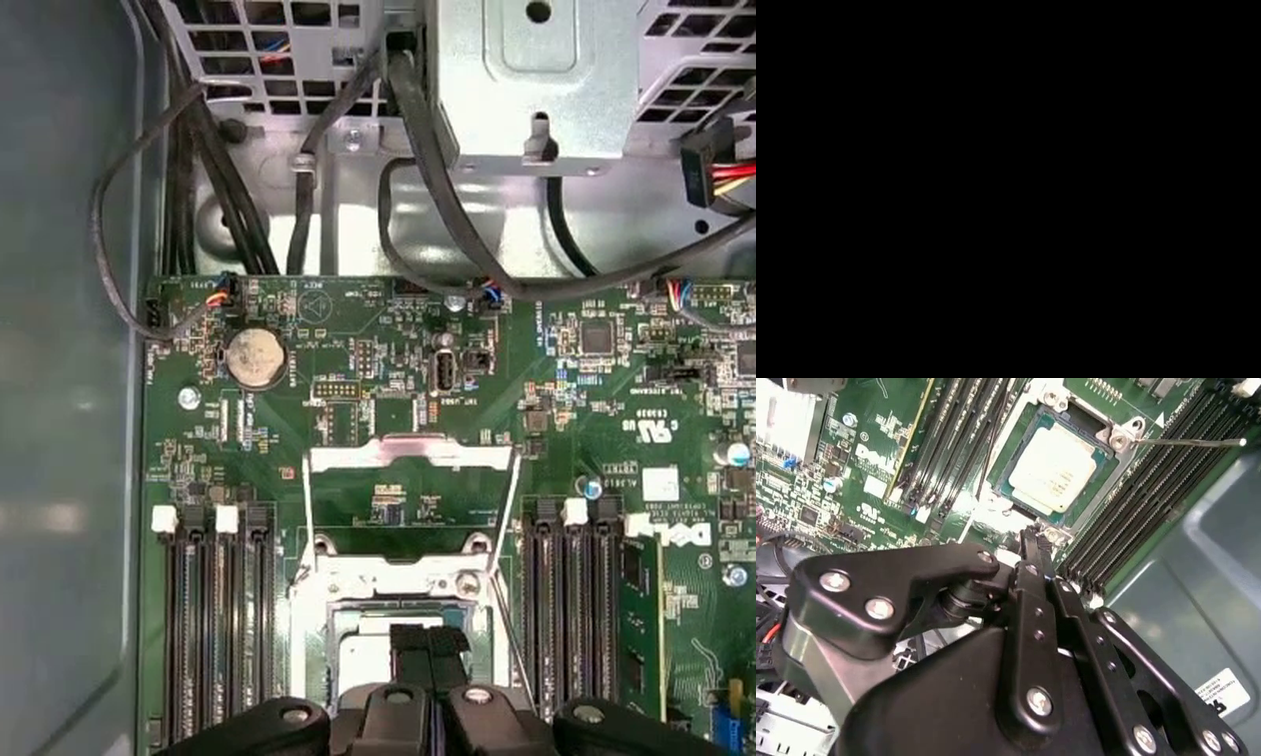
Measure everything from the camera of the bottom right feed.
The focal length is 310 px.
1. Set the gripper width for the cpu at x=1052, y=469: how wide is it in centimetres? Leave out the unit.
4.2
